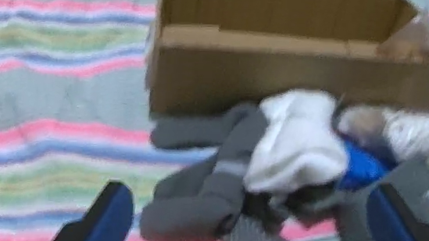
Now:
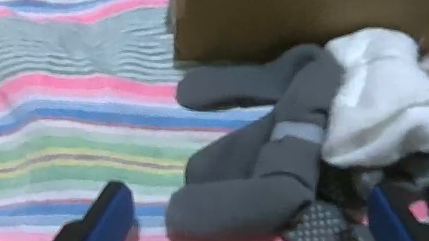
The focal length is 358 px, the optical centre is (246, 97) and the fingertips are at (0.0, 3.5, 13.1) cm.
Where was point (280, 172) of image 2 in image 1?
[215, 194]
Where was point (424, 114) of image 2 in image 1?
[311, 158]
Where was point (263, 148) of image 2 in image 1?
[206, 177]
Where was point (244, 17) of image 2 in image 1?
[198, 85]
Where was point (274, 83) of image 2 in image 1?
[222, 131]
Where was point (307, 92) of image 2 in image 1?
[239, 139]
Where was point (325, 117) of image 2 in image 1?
[249, 158]
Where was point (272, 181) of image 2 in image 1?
[208, 200]
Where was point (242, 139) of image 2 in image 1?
[194, 171]
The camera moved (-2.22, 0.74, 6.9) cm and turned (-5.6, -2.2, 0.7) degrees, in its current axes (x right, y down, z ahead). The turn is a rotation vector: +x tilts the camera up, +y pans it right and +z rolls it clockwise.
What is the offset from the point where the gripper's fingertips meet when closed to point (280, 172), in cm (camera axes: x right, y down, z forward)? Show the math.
Same point in image 1: (215, 194)
Lens distortion: small
Without the rotation = (215, 194) rotated by (5.6, 2.2, -0.7) degrees = (230, 157)
Disparity in x = 230 − 280 = -50 px
Pixels from centre = 230 − 246 = -16 px
Depth = (focal length × move right − pixels from centre × move ahead) ÷ disparity = (358 × (-2.22) − (-16) × 6.9) ÷ (-50) = (-794.76 − (-110.4)) ÷ (-50) = -684.36 ÷ (-50) = 13.7 cm
Right of the camera = (x − centre x) × depth ÷ focal length = (280 − 246) × 13.7 ÷ 358 = 1.3 cm
Down from the camera = (y − centre y) × depth ÷ focal length = (172 − 97) × 13.7 ÷ 358 = 2.9 cm
Offset = (right, down, depth) − fingertips = (1.3, 2.9, 13.7) − (0.0, 3.5, 13.1) = (1.3, -0.6, 0.6) cm
Between the fingers? maybe
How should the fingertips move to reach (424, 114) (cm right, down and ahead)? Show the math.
Same point in image 1: (311, 158)
Lens distortion: too large to triangulate
Estimated depth ≈ 12.2 cm
Right of the camera ≈ 6.6 cm
Down from the camera ≈ 0.6 cm
Offset = (right, down, depth) − fingertips = (6.6, 0.6, 12.2) − (0.0, 3.5, 13.1) = (6.6, -2.9, -0.9) cm
Between the fingers? no
